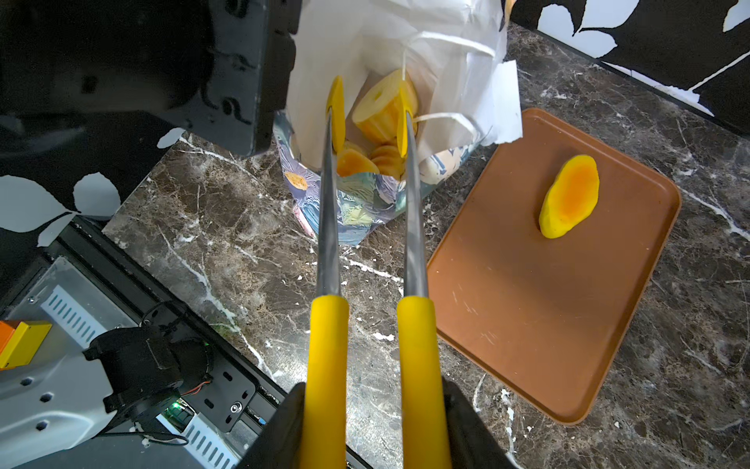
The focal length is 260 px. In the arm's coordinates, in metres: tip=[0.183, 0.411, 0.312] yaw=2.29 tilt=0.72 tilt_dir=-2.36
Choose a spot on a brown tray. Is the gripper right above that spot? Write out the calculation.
Brown tray: pixel (527, 292)
Going straight down, the gripper lands at: (384, 334)
Offset right in the image ≈ 0.210 m
Offset up in the image ≈ 0.058 m
Image right, in the arm's axes = (cos(yaw), sin(yaw)) = (cos(2.29), sin(2.29)) = (-0.659, 0.752)
Image up, in the arm's axes = (-sin(yaw), cos(yaw)) = (-0.752, -0.659)
Move = offset right × image right + offset up × image up = 0.210 × (-0.659, 0.752) + 0.058 × (-0.752, -0.659) = (-0.182, 0.120) m
Target = tip + move = (0.183, 0.411) + (-0.182, 0.120) = (0.001, 0.531) m
Distance to move = √((-0.182)² + 0.120²) = 0.218 m
Lined up (within 0.02 m)? 0.218 ≥ 0.02, so no
